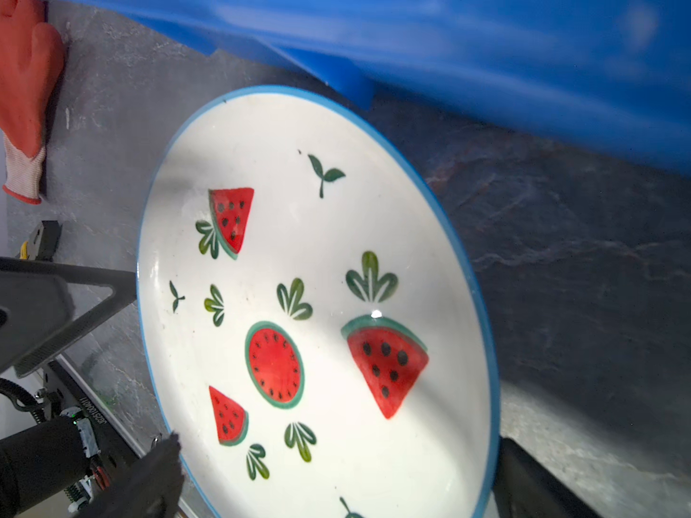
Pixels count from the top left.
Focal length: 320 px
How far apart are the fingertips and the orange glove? Approximately 40.6 cm.
